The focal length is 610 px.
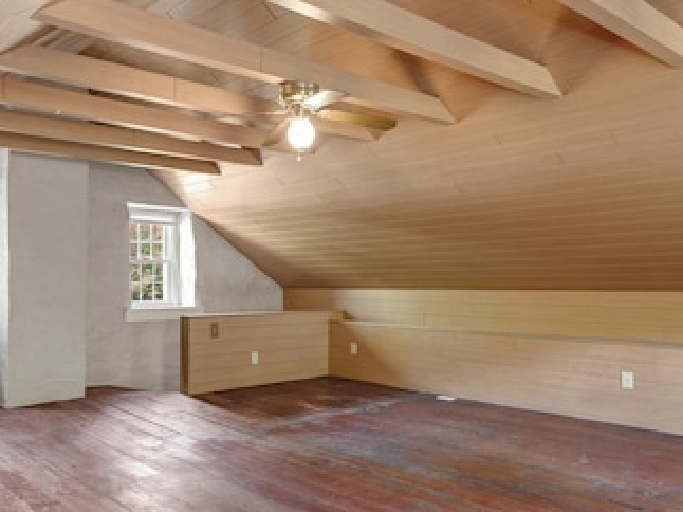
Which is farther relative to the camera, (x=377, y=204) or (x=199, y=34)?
(x=377, y=204)

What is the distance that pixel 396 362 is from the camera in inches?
245

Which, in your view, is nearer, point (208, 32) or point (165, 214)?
point (208, 32)

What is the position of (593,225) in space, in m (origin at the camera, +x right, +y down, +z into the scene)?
(1.62, -0.19, 4.48)

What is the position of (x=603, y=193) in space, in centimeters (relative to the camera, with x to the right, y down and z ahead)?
(154, -36, 413)

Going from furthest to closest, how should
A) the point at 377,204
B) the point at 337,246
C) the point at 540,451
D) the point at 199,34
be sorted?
1. the point at 337,246
2. the point at 377,204
3. the point at 540,451
4. the point at 199,34

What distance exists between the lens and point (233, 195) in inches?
227

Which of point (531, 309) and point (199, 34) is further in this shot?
point (531, 309)

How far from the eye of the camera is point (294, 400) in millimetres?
5385

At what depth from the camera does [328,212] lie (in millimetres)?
5436

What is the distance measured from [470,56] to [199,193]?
361 cm

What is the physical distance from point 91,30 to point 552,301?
177 inches

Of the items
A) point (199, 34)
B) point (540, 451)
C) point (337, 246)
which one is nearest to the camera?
point (199, 34)

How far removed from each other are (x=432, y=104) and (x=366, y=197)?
1.35 m

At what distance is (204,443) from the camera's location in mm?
3847

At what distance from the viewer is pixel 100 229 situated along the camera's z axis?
5543 mm

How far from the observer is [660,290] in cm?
514

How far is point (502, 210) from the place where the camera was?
15.2 ft

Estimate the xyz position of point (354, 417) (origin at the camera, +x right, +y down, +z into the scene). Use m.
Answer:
(0.07, 1.27, 4.84)

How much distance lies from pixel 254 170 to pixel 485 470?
9.80 feet

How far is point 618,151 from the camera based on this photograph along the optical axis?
3.77 meters

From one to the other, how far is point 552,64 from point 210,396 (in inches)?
147

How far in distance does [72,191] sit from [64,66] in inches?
83.6
